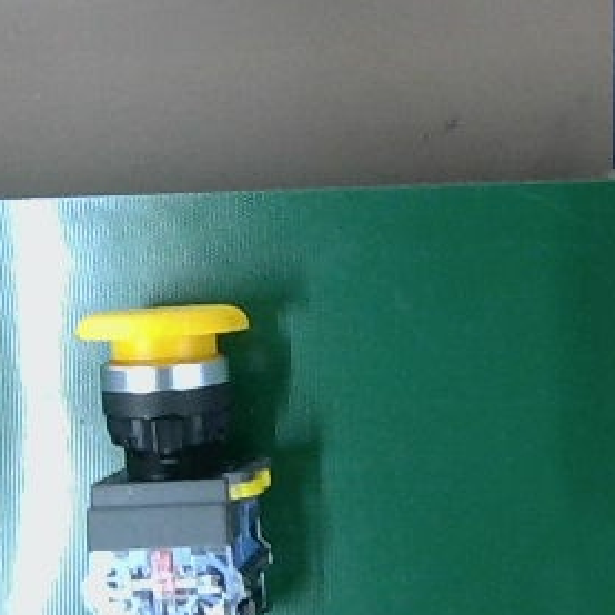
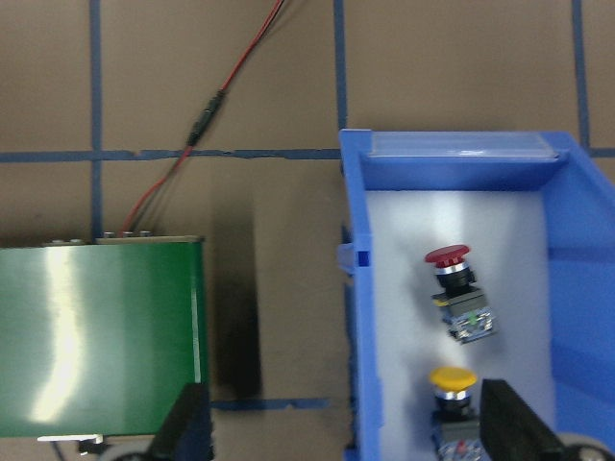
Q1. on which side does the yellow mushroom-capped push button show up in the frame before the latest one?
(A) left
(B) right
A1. (A)

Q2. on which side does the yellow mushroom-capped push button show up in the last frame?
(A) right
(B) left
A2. (A)

